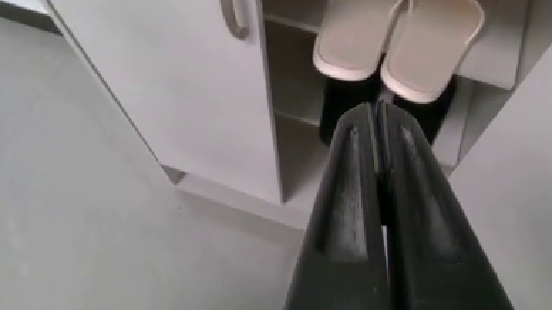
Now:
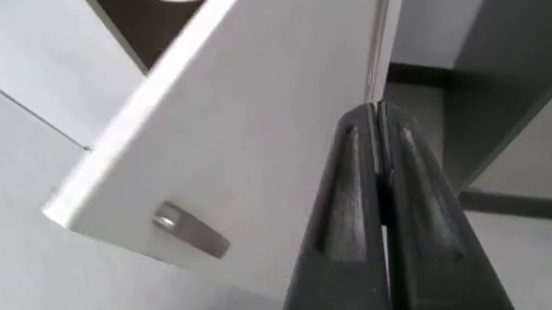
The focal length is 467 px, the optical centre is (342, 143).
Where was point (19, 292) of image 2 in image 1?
[64, 290]
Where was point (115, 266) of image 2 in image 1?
[160, 282]
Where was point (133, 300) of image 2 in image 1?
out of view
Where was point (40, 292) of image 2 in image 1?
[84, 294]
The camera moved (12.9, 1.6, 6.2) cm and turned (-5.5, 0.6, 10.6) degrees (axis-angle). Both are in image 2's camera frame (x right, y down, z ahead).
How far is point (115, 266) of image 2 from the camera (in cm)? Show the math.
Same point in image 1: (160, 282)
Lens distortion: small
Corrected for the turn = (160, 282) rotated by (5.5, -0.6, -10.6) degrees = (183, 266)
Shift in x = 183 - 115 = 68 px
Pixels from centre = 183 - 342 = -159 px
Depth = (focal length * move right - pixels from centre * move ahead) / shift = (467 * 12.9 - (-159) * 6.2) / 68 = (6024.3 - (-985.8)) / 68 = 7010.1 / 68 = 103.1 cm
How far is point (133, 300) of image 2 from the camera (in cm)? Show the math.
Same point in image 1: out of view, so can't triangulate
Estimated depth ~ 98.9 cm
